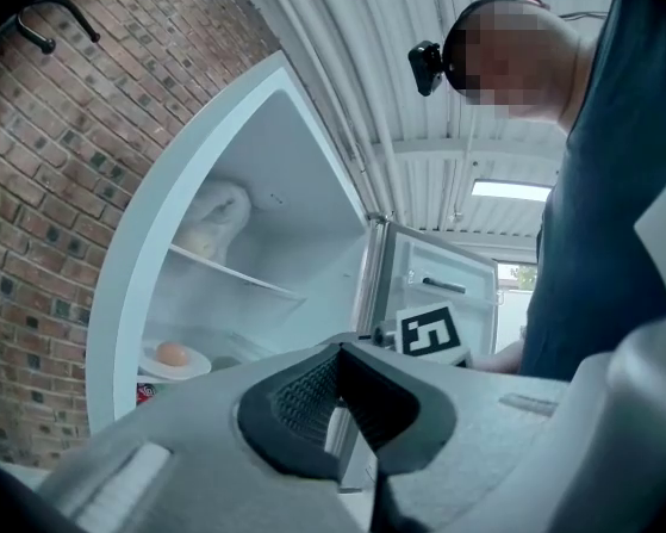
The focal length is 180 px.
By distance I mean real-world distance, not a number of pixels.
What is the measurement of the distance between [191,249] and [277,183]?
0.23m

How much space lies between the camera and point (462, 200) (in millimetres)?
2062

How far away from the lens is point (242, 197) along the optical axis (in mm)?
368

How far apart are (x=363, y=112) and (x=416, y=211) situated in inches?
72.51

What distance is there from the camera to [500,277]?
8.238ft

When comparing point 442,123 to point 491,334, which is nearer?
point 491,334

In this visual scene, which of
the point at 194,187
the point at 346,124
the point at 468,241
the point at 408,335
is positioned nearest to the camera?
the point at 194,187

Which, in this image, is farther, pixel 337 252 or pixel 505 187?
pixel 505 187

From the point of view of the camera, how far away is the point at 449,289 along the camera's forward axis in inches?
16.32

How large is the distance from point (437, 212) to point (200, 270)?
3.02 meters

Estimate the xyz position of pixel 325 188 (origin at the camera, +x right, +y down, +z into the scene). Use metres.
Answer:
(-0.017, -0.165, 0.364)

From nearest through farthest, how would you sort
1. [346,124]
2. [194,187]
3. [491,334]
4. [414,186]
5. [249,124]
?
[194,187]
[249,124]
[491,334]
[346,124]
[414,186]

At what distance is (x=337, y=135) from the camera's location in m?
1.40

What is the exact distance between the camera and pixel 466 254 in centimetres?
49.6

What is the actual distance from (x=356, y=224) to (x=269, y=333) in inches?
16.74

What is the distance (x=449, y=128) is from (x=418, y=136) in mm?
322

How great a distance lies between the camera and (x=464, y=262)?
484 mm

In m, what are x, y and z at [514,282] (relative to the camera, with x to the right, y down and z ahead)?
(3.273, 0.328, 2.374)

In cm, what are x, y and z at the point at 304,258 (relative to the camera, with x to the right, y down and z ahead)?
(-9.2, -2.6, 57.1)

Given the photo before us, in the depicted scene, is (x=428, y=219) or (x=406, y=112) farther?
(x=428, y=219)

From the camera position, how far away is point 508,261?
8.138 ft

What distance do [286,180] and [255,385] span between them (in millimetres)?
374

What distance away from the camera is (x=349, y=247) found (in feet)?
1.72
